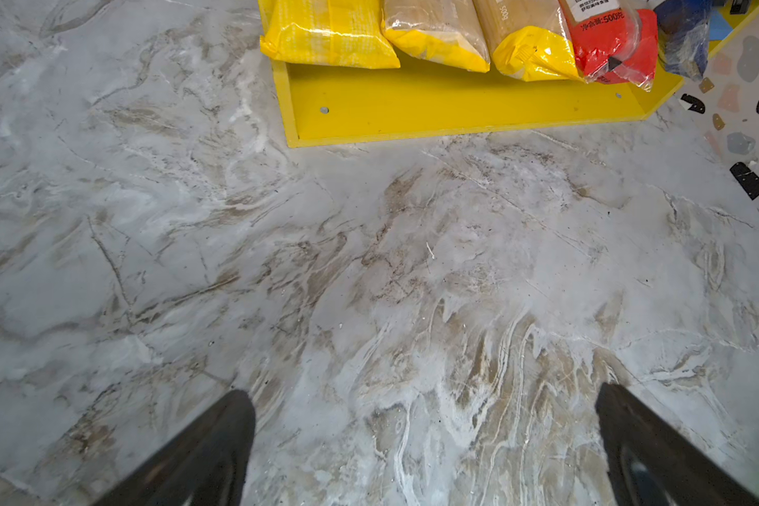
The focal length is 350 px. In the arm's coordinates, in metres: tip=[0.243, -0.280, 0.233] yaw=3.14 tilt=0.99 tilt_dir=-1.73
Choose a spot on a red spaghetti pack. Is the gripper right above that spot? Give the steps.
Red spaghetti pack: at (611, 18)
Where the gripper would land: (362, 419)
Error right in the image: about 0.159 m
Error up in the image: about 0.254 m
Image right, in the arm's axes = (cos(yaw), sin(yaw)) = (cos(3.14), sin(3.14)) = (-1.000, 0.002)
Image up, in the arm's axes = (-sin(yaw), cos(yaw)) = (-0.002, -1.000)
Move = error right * image right + error up * image up = 0.159 * (-1.000, 0.002) + 0.254 * (-0.002, -1.000) = (-0.160, -0.254) m
Goal = tip + move = (0.243, -0.280) + (-0.160, -0.254) = (0.083, -0.534) m
Length of the move = sqrt((-0.160)^2 + (-0.254)^2) = 0.300 m
Lined up (within 0.02 m)? 0.300 >= 0.02, so no
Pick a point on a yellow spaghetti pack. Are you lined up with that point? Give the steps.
Yellow spaghetti pack: at (431, 27)
Where the gripper would land: (362, 419)
Error right in the image: about 0.018 m
Error up in the image: about 0.224 m
Image right, in the arm's axes = (cos(yaw), sin(yaw)) = (cos(3.14), sin(3.14)) = (-1.000, 0.002)
Image up, in the arm's axes = (-sin(yaw), cos(yaw)) = (-0.002, -1.000)
Move = error right * image right + error up * image up = 0.018 * (-1.000, 0.002) + 0.224 * (-0.002, -1.000) = (-0.018, -0.224) m
Goal = tip + move = (0.243, -0.280) + (-0.018, -0.224) = (0.225, -0.504) m
Length of the move = sqrt((-0.018)^2 + (-0.224)^2) = 0.225 m
Lined up (within 0.02 m)? 0.225 >= 0.02, so no
